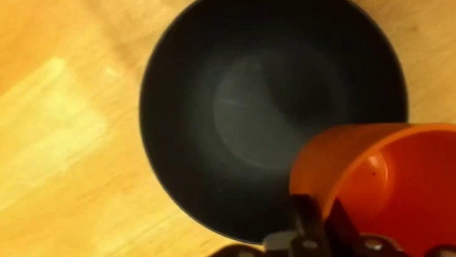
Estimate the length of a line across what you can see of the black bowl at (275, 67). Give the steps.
True size ≈ 17.2 cm
Opposite edges: (163, 186), (358, 7)
Size in pixels = √((358 - 163)² + (186 - 7)²) = 265 px
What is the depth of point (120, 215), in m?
0.406
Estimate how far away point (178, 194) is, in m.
0.326
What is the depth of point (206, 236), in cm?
40.2
